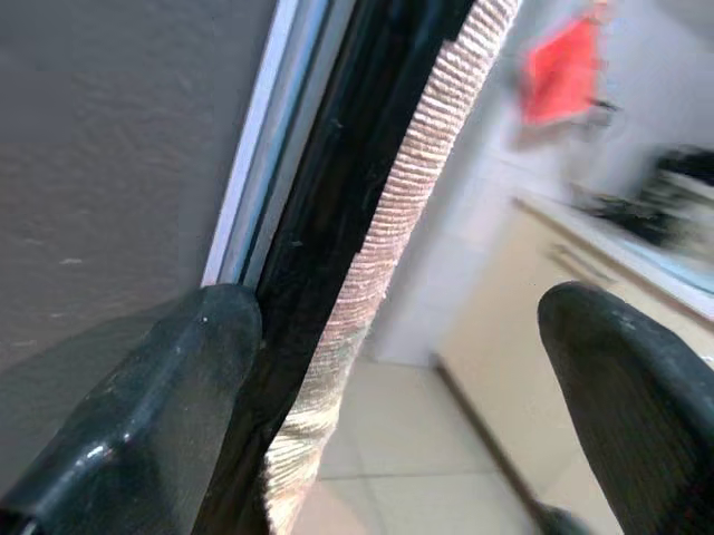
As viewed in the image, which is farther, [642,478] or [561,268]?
[561,268]

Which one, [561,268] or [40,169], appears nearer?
[40,169]

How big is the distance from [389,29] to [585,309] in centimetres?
6.2

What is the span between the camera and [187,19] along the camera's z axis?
78 millimetres

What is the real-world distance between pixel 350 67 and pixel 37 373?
100mm

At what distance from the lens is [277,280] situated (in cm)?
9.4

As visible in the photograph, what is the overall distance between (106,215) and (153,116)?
0.025 m

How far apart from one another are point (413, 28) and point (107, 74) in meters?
0.054

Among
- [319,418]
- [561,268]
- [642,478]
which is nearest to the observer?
[642,478]

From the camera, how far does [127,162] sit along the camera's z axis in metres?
0.086

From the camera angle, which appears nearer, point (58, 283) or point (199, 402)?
point (199, 402)

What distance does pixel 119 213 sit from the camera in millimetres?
94

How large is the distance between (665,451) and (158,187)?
0.097m

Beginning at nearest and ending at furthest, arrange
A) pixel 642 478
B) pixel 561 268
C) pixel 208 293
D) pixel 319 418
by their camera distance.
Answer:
pixel 642 478, pixel 208 293, pixel 319 418, pixel 561 268

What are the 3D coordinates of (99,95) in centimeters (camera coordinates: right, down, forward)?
(-4.6, -3.1, 8.0)

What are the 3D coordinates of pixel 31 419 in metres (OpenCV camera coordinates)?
(-0.073, 0.034, 0.102)

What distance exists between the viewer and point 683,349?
69mm

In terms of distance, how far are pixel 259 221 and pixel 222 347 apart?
0.025 m

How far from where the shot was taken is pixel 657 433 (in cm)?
6.3

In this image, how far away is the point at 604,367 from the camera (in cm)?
7.6

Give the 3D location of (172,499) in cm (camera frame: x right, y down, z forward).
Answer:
(-2.7, 3.4, 6.6)

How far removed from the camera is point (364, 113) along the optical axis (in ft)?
0.259

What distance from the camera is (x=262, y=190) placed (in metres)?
0.087
